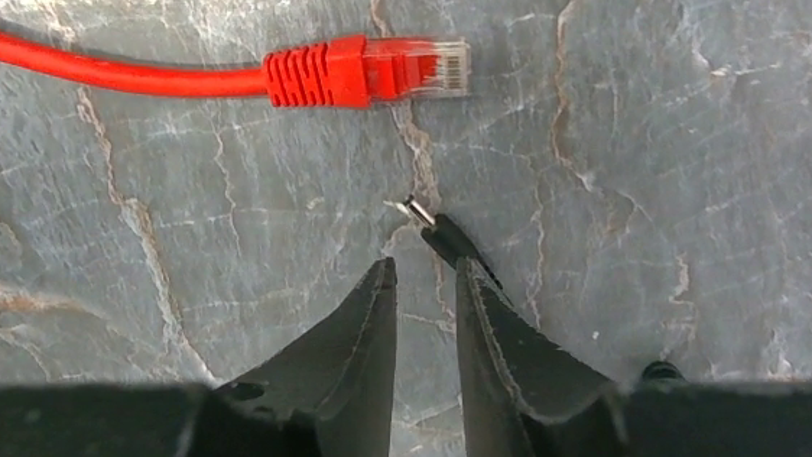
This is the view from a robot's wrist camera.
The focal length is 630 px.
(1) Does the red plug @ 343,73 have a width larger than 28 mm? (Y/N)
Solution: N
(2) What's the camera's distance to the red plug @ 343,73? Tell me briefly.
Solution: From the lens, the red plug @ 343,73 is about 0.13 m away.
